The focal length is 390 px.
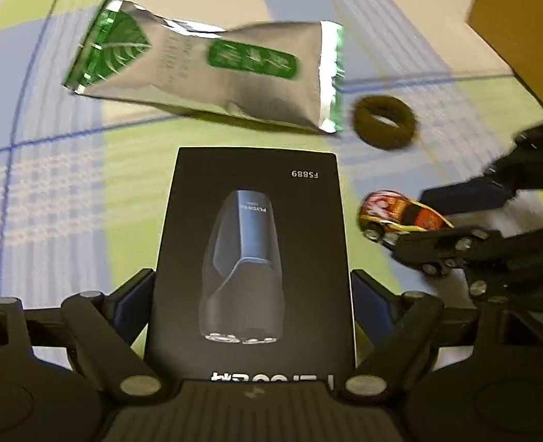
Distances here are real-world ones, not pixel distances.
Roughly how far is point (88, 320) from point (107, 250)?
4.79 inches

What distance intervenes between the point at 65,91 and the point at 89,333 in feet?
0.781

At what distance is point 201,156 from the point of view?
165 millimetres

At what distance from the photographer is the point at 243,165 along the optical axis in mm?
164

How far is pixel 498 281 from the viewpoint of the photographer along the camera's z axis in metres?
0.135

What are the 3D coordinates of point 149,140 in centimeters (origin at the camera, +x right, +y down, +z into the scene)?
(-7.8, -5.1, 23.4)

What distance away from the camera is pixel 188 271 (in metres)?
0.140

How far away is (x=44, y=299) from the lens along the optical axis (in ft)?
0.585

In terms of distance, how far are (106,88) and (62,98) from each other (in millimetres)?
41

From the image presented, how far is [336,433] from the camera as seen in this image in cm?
5.3

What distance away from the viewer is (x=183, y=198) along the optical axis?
0.155 meters

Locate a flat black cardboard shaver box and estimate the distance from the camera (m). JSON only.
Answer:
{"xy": [254, 263], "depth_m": 0.141}

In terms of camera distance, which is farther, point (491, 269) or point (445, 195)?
point (445, 195)

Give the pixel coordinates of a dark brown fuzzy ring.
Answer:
(386,124)

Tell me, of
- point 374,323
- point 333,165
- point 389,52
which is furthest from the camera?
point 389,52

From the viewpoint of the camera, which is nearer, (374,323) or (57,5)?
(374,323)

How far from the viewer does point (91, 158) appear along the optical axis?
224 millimetres

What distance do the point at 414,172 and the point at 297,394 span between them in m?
0.208

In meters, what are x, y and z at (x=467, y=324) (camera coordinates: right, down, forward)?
(0.051, 0.028, 0.089)
